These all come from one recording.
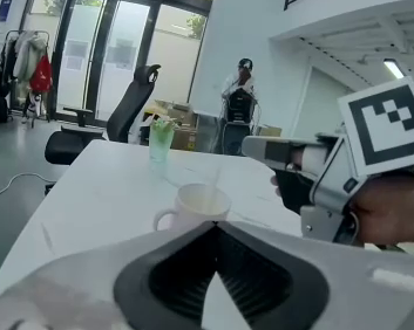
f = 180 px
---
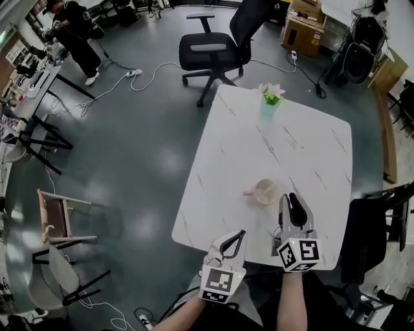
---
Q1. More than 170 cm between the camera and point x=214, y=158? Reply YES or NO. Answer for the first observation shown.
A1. NO.

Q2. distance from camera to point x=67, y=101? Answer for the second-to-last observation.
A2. It's about 251.5 cm away.

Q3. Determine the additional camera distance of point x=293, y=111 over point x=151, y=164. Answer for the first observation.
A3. Roughly 268.9 cm farther from the camera.

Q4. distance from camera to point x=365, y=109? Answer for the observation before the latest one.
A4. It's about 10.4 cm away.

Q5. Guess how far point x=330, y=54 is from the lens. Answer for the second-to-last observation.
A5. It's 269.2 cm away.

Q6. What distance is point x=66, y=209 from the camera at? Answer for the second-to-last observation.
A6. The camera is 26.2 cm from point x=66, y=209.

